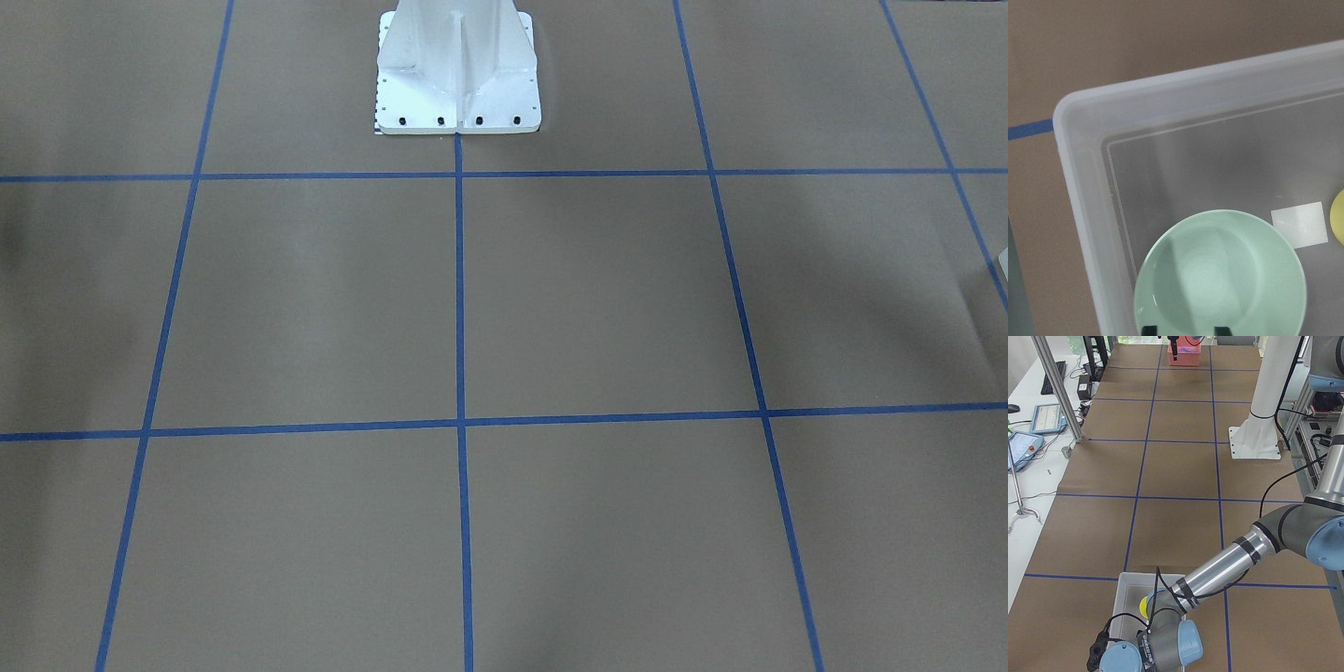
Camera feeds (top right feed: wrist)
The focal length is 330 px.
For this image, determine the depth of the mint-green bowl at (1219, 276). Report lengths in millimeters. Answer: Roughly 269 mm from the viewpoint.
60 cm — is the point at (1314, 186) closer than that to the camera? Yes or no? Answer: yes
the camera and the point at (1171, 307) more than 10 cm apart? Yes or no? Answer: yes
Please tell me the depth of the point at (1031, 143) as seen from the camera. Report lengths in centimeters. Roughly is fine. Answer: 26 cm.
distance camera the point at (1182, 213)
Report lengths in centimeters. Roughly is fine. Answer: About 27 cm.
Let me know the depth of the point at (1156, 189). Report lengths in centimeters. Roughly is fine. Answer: It's 27 cm away.
